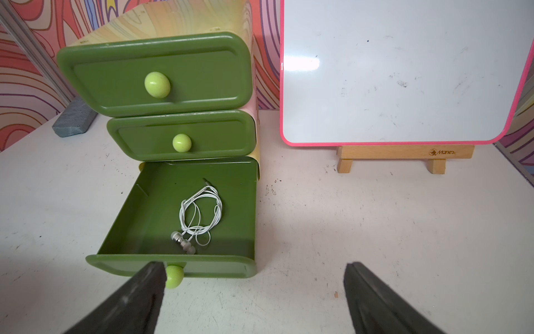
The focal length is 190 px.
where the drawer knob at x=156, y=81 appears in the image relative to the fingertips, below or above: above
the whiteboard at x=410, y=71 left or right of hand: right
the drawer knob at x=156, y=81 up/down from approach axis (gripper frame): up by 7.4 cm
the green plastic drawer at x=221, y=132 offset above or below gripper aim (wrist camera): up by 1.0 cm
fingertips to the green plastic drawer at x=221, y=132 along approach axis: 19.2 cm
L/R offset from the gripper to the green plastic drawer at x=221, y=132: left by 5.3 cm
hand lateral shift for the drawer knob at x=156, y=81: left by 11.1 cm
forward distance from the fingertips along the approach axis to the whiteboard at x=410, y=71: 25.1 cm
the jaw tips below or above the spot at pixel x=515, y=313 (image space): above
